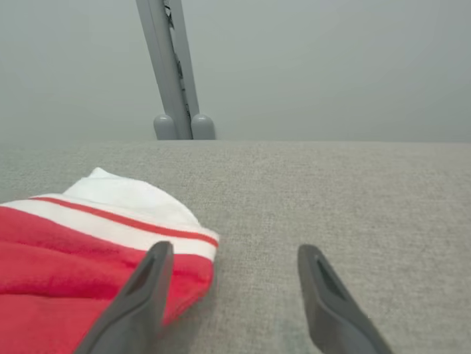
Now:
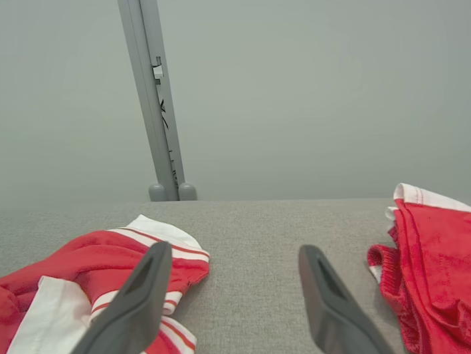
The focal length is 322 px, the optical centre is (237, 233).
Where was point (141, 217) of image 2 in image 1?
[97, 171]
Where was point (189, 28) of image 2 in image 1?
out of view
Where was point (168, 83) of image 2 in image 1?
out of view
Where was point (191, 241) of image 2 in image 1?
[183, 215]
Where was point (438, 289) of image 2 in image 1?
out of view
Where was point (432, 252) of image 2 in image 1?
out of view
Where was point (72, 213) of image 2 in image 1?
[16, 158]
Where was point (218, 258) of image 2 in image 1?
[230, 258]
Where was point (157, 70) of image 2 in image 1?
out of view
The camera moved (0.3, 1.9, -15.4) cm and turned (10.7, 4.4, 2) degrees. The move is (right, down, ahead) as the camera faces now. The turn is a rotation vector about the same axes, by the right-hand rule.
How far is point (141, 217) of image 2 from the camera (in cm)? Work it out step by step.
Same point in image 1: (97, 171)
Lens distortion: small
With the camera's turn undone = (97, 171) rotated by (-10.7, -4.4, -2) degrees = (68, 236)
Parallax in x = 68 - 141 = -73 px
Pixels from centre = 68 - 237 = -169 px
Depth = (focal length * move right - pixels from centre * move ahead) / parallax = (322 * 0.3 - (-169) * (-15.4)) / (-73) = (96.6 - 2602.6) / (-73) = -2506 / (-73) = 34.3 cm
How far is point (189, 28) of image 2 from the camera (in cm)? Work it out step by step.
Same point in image 1: out of view, so can't triangulate
Estimated depth ≈ 55.1 cm
